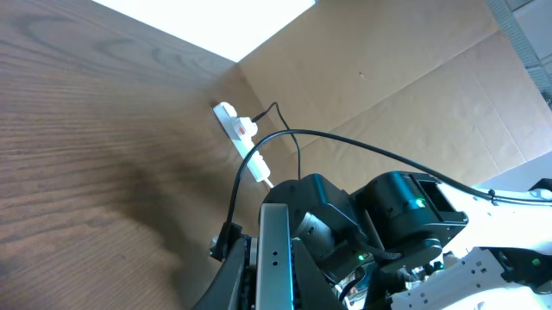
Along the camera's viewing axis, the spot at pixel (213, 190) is 49.6 centimeters out.
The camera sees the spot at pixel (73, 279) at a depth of 23.7 centimeters.
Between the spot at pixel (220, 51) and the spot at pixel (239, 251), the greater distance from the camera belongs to the spot at pixel (220, 51).
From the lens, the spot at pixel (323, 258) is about 25.4 centimeters away.
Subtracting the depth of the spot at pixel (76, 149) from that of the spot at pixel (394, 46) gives 63.2 centimeters.
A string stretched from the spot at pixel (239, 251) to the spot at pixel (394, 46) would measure 102.1 centimeters.
